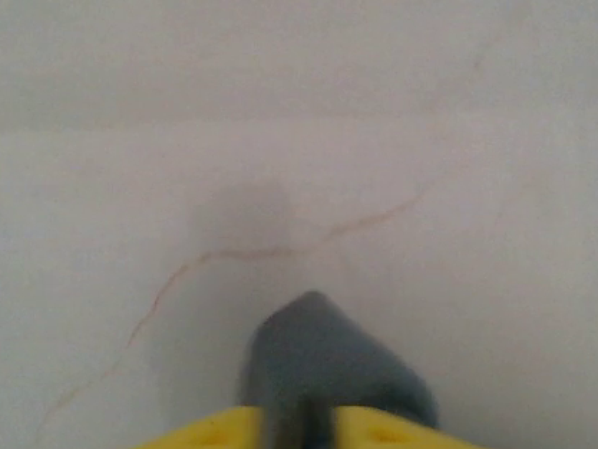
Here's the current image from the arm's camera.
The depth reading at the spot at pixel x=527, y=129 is 0.170 m.
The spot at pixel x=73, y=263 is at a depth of 0.156 m.
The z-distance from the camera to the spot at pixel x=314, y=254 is 0.164 m.
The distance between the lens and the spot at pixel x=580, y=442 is 0.173 m.
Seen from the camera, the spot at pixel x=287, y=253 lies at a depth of 0.163 m.
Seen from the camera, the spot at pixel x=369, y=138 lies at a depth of 0.165 m.
